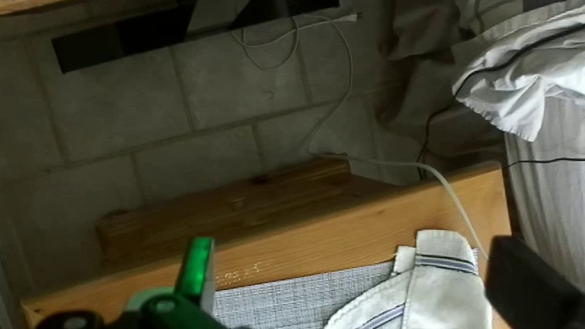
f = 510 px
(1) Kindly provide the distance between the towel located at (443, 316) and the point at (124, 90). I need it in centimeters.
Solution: 89.2
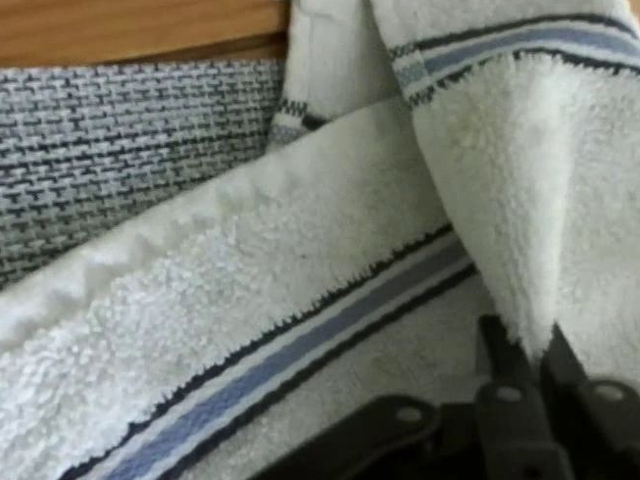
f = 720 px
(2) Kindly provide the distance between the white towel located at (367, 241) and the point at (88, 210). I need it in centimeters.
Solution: 6.3
